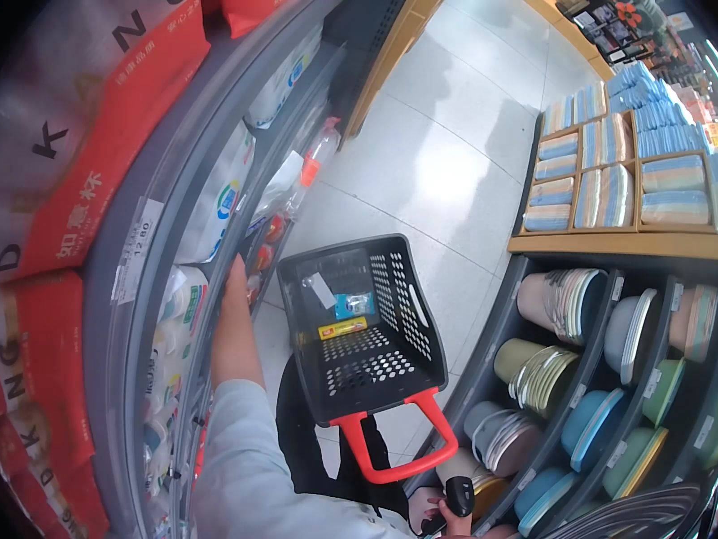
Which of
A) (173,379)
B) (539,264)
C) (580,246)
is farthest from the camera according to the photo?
(539,264)

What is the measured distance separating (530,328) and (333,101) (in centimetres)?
139.2

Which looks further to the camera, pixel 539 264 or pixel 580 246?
pixel 539 264

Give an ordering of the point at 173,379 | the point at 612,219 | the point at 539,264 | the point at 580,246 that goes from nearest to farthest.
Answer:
the point at 173,379 < the point at 612,219 < the point at 580,246 < the point at 539,264

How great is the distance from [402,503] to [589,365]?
2.827 feet

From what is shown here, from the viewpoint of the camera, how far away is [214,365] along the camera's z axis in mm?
351

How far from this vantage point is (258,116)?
0.455 meters

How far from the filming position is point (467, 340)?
145.2 centimetres

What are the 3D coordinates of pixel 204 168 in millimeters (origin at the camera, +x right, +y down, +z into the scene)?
(-153, -100, 231)

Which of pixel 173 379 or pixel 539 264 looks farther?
pixel 539 264

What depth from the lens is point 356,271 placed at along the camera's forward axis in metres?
1.229

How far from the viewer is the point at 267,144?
50.3 cm

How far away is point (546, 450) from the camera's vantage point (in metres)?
0.747

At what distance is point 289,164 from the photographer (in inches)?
20.38

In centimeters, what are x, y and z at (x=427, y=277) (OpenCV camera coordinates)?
(34.7, 4.1, 138.0)

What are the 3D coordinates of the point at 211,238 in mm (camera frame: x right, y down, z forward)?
(-268, -58, 452)

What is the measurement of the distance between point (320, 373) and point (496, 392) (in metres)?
1.011

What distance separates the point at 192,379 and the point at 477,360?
4.491ft

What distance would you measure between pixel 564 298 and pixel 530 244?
395 millimetres

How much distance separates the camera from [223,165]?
0.384m

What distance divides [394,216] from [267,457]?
123.0cm

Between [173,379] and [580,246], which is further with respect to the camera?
[580,246]

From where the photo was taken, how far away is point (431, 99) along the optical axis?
132.3cm
